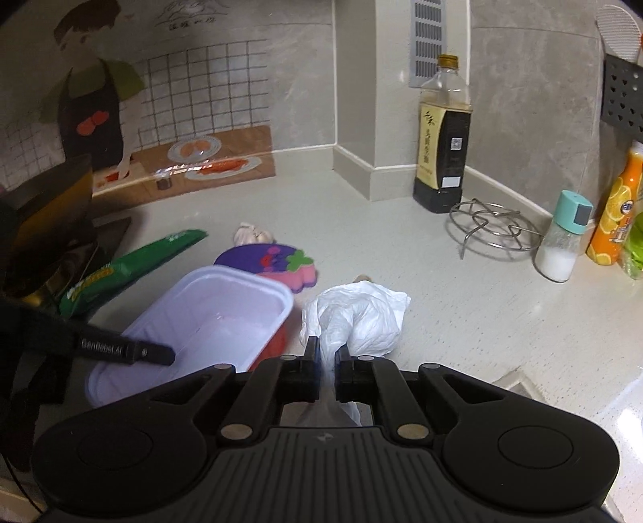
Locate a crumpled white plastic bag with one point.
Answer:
[361, 317]

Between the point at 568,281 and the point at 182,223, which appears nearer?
the point at 568,281

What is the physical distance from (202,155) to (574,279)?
0.726 metres

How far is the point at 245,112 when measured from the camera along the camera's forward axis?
54.8 centimetres

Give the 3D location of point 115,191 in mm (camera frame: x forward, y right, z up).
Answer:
(530, -469, 179)

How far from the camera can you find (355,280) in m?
0.332

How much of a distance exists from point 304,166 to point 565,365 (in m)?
0.618

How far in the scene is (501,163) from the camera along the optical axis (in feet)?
1.416

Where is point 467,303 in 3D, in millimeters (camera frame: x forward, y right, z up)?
(302, 159, -35)

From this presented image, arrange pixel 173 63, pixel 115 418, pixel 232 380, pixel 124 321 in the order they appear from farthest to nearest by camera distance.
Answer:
pixel 173 63, pixel 124 321, pixel 232 380, pixel 115 418

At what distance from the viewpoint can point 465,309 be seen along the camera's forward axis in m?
0.295

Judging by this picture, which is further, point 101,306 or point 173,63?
point 173,63

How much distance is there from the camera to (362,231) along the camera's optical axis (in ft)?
1.417

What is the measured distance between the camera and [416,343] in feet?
0.865

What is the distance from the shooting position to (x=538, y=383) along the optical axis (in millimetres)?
209

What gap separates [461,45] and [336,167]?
390 mm

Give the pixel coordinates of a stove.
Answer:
[52, 241]

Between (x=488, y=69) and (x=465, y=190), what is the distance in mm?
245

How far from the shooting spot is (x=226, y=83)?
1.635 feet

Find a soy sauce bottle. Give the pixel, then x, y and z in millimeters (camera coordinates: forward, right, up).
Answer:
(442,141), at (406, 183, 203)
